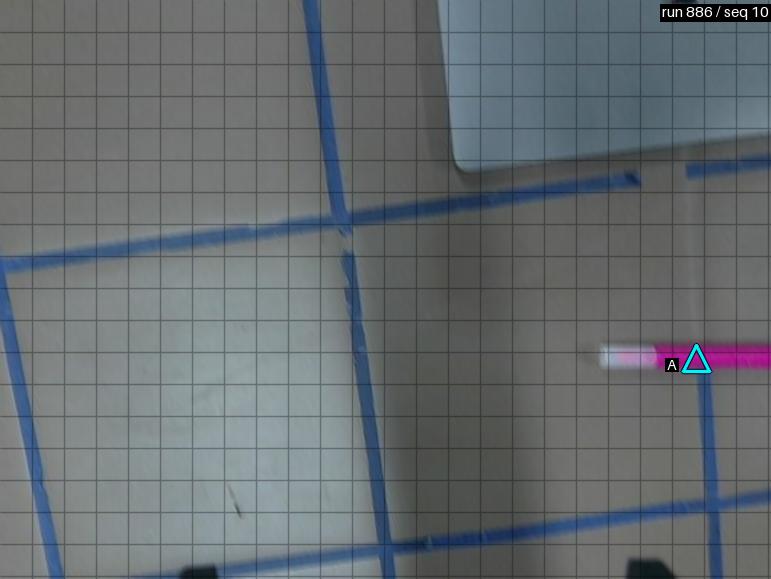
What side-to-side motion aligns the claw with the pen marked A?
Right: 215 mm

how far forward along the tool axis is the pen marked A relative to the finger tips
308 mm

